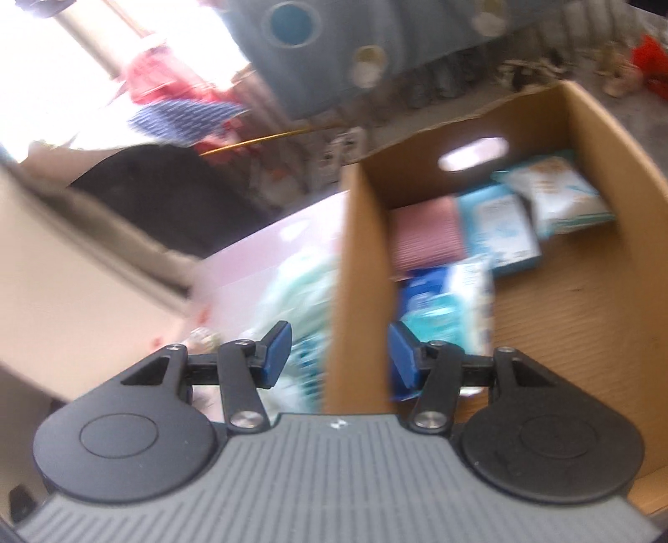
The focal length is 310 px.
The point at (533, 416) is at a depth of 4.9 centimetres.
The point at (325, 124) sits 141.6 centimetres from the camera.
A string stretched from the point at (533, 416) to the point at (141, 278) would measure 76.2 centimetres.
